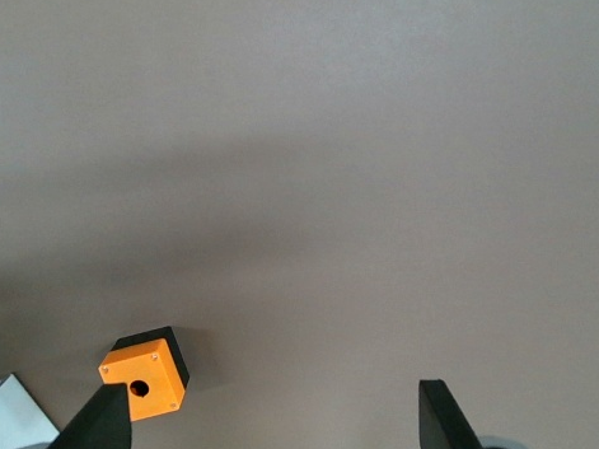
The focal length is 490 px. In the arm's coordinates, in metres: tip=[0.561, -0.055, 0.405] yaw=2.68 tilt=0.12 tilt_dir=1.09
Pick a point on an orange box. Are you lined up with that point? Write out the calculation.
Orange box: at (144, 360)
Going straight down, the gripper lands at: (294, 177)
Gap right in the image ≈ -0.171 m
Gap up in the image ≈ -0.195 m
Image right, in the arm's axes = (cos(yaw), sin(yaw)) = (cos(2.68), sin(2.68)) = (-0.895, 0.445)
Image up, in the arm's axes = (-sin(yaw), cos(yaw)) = (-0.445, -0.895)
Move = gap right × image right + gap up × image up = -0.171 × (-0.895, 0.445) + (-0.195) × (-0.445, -0.895) = (0.240, 0.098) m
Target = tip + move = (0.561, -0.055) + (0.240, 0.098) = (0.801, 0.043) m
Length of the move = √(0.240² + 0.098²) = 0.259 m
Lined up (within 0.02 m)? 0.259 ≥ 0.02, so no
